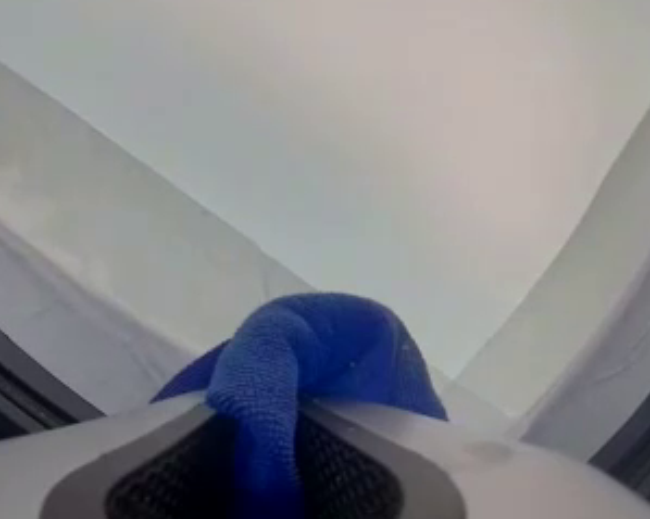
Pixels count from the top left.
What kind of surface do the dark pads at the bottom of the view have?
They have a bumpy, grid-like texture.
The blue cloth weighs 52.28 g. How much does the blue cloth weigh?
52.28 g
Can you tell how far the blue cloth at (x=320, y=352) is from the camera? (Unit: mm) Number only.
102
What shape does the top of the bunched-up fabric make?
A rounded arch
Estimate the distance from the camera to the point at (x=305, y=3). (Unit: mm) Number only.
88
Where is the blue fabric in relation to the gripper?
The blue fabric is held in the gripper, between its dark textured pads.
